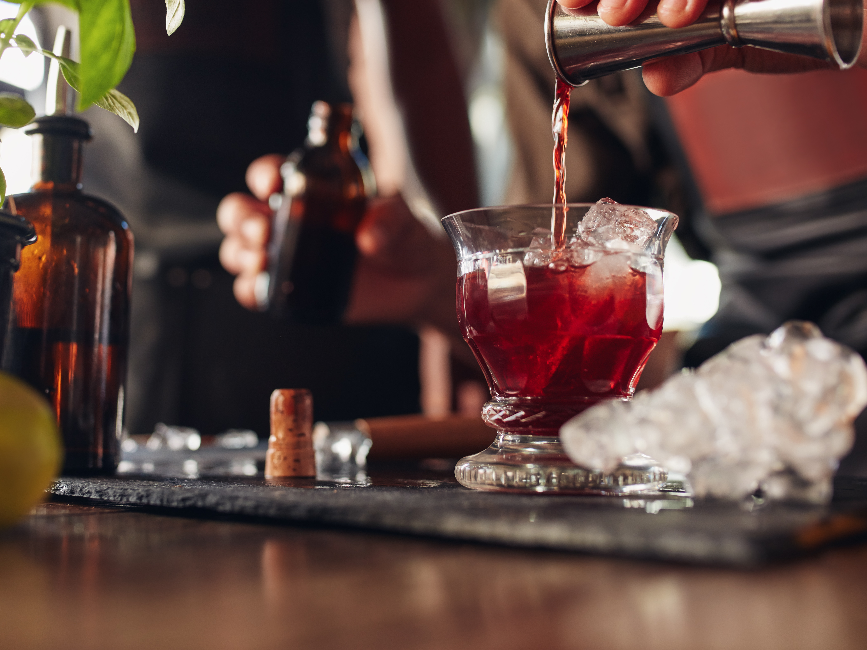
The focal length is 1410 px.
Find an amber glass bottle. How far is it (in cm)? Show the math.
Location: (75, 298)
Edges: (57, 116), (89, 469)
Size in pixels = sqrt((89 - 57)**2 + (469 - 116)**2) = 354 px
True size ~ 14.1 cm
Distance = focal length * true size / size in pixels = 1410 * 14.1 / 354 = 56.2 cm
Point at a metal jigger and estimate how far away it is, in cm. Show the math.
Location: (725, 19)
Edges: (547, 50), (860, 3)
Size in pixels = sqrt((860 - 547)**2 + (50 - 3)**2) = 317 px
True size ~ 11.0 cm
Distance = focal length * true size / size in pixels = 1410 * 11.0 / 317 = 48.9 cm
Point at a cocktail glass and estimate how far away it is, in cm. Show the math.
Location: (556, 335)
Edges: (546, 492), (570, 205)
Size in pixels = sqrt((570 - 546)**2 + (492 - 205)**2) = 288 px
True size ~ 10.6 cm
Distance = focal length * true size / size in pixels = 1410 * 10.6 / 288 = 51.9 cm
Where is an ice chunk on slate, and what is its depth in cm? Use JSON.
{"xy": [741, 419], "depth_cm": 40.4}
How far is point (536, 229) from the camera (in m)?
0.51
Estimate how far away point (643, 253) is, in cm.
51.9
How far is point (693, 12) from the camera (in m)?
0.50
